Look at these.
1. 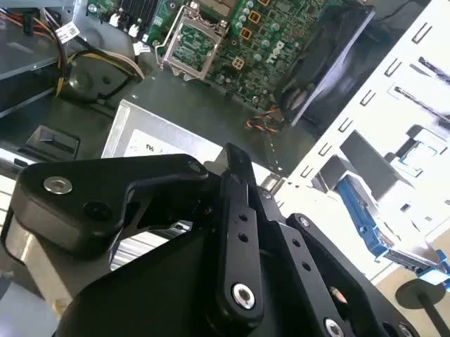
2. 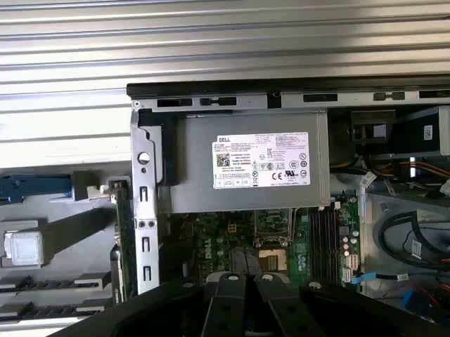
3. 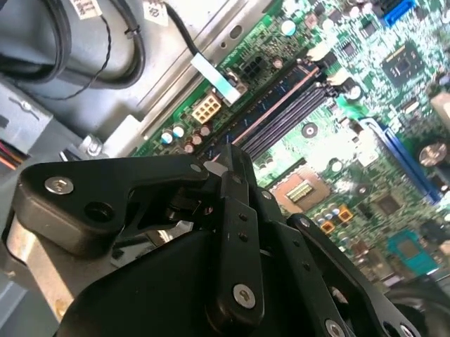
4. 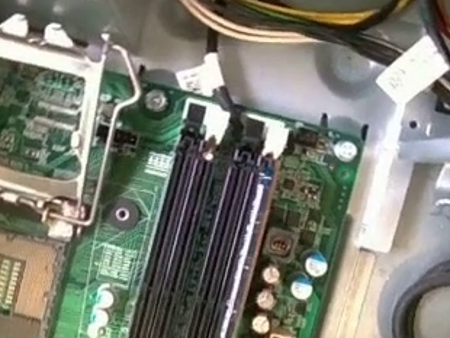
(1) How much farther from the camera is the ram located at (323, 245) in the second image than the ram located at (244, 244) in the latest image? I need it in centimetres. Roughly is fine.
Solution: 17
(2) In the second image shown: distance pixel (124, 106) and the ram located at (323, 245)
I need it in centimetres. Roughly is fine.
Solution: 33
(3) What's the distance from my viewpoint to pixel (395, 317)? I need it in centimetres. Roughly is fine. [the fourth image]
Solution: 23
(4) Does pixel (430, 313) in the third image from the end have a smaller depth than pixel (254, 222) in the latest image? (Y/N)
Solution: N
